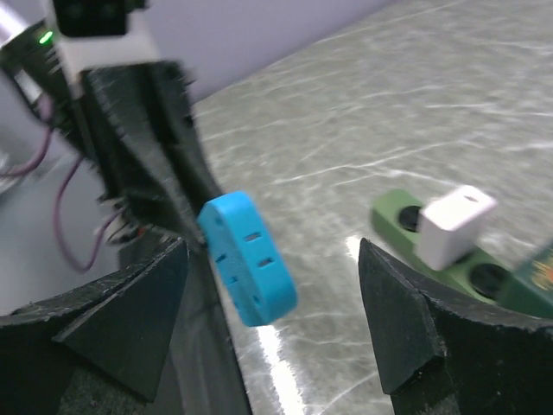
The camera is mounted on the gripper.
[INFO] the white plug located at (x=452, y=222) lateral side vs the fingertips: right
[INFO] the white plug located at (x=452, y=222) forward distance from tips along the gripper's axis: 7.9cm
